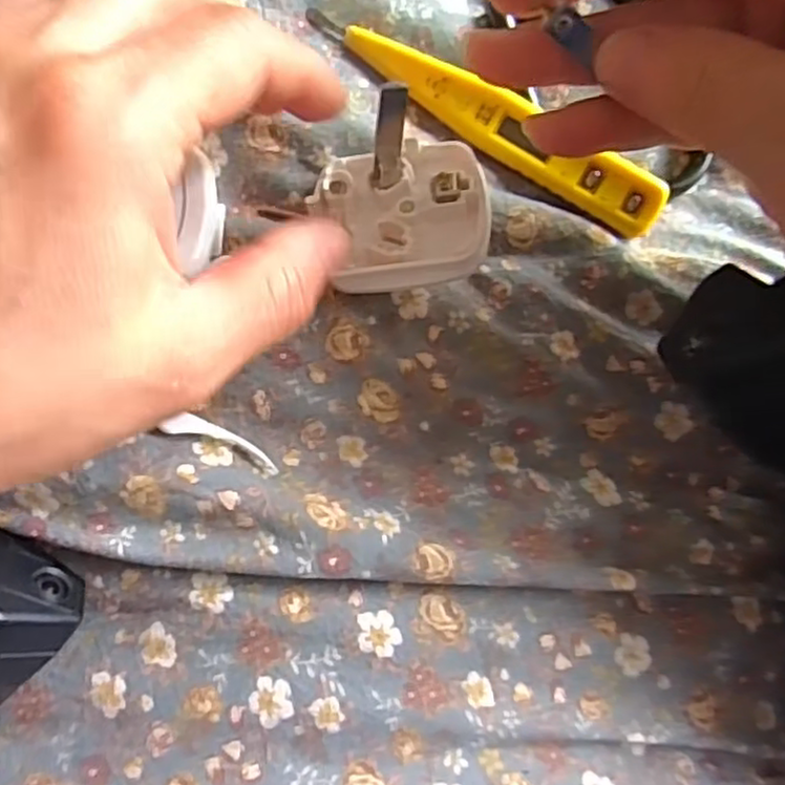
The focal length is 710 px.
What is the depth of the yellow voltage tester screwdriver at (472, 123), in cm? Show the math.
Opposite edges: (308, 9), (659, 218)
True span across the view: about 13.0 cm
Span in the image = sqrt((659 - 308)^2 + (218 - 9)^2) = 409 px
Depth = focal length * true span / span in the image = 710 * 13.0 / 409 = 22.6 cm
